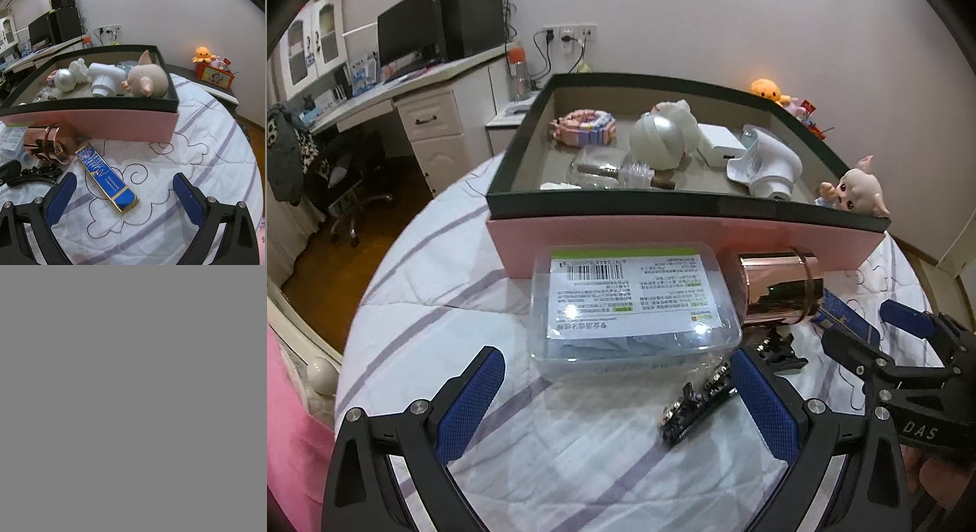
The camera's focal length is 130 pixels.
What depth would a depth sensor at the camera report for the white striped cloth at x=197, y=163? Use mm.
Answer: 125 millimeters
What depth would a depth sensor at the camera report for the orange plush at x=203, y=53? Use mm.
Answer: 736 millimeters
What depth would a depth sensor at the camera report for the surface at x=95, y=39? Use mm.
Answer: 1016 millimeters
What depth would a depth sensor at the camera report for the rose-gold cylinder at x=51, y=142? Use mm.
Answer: 100 millimeters
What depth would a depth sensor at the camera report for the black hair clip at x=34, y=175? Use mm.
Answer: 108 millimeters
